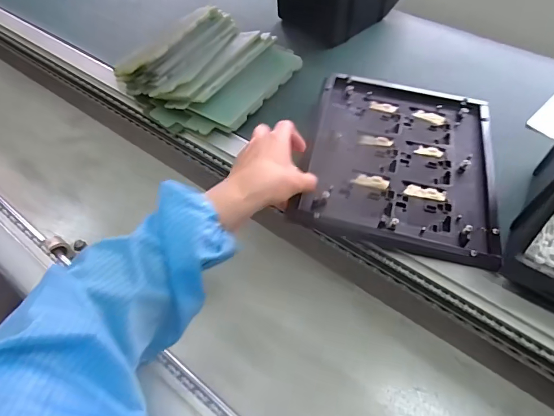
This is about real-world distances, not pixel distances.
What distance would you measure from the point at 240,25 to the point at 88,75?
30.5 cm

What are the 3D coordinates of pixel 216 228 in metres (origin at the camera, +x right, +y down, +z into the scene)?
(-0.053, 0.018, 0.337)

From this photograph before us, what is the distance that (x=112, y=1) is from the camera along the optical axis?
2.811ft

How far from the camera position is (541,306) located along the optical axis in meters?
0.407

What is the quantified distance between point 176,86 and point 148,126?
0.102 m

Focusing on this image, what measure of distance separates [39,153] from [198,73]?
363 mm

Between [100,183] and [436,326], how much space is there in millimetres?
577

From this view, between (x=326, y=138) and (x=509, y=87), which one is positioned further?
(x=509, y=87)

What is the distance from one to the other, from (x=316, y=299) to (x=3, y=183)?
56.0 cm

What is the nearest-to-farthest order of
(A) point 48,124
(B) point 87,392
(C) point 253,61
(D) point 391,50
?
(B) point 87,392, (C) point 253,61, (D) point 391,50, (A) point 48,124

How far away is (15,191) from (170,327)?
483 mm

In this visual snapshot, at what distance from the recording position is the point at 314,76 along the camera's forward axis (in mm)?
642

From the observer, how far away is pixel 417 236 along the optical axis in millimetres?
445

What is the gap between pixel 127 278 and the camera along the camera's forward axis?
306 mm

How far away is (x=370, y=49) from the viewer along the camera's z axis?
2.221 ft

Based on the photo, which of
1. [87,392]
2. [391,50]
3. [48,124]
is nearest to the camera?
[87,392]

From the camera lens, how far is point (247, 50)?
2.036ft

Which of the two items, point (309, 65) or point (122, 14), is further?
point (122, 14)

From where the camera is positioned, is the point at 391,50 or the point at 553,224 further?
the point at 391,50

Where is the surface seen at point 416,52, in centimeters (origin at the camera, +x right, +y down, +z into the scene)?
(23.5, -26.2, 66.7)

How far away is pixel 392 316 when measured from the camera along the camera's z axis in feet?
1.697

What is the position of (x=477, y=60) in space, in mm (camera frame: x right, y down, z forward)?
(328, -241, 652)

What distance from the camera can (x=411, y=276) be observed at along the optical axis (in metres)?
0.444
